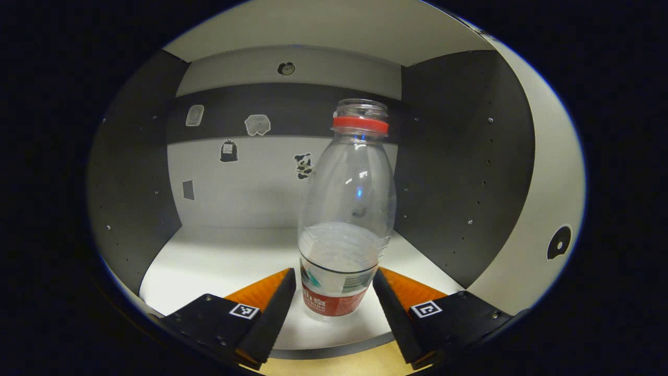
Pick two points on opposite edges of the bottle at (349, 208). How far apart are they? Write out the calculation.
Actual size ≈ 5.7 cm
Endpoints: (306, 196), (394, 222)
Size in the image = sqrt((394 - 306)^2 + (222 - 196)^2) = 92 px
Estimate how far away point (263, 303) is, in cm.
7.7
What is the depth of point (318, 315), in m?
0.124
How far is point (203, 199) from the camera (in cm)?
26.6
